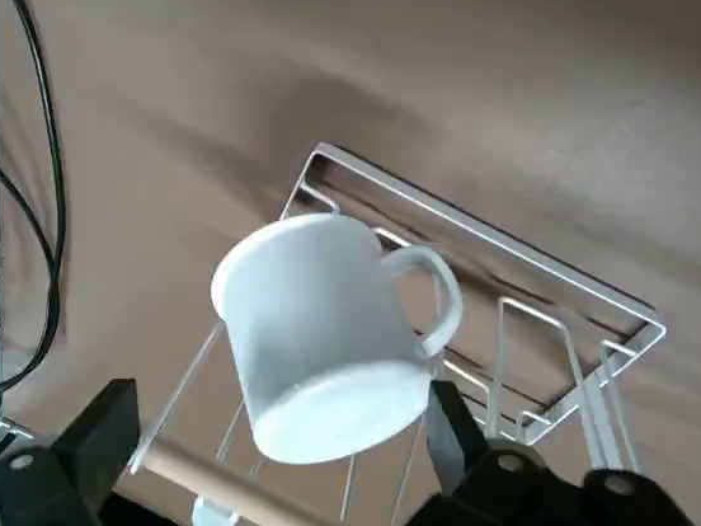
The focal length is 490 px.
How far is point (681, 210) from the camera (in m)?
0.25
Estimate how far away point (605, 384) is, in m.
0.31
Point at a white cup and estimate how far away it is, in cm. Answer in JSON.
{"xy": [329, 342], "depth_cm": 15.8}
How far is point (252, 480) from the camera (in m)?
0.18
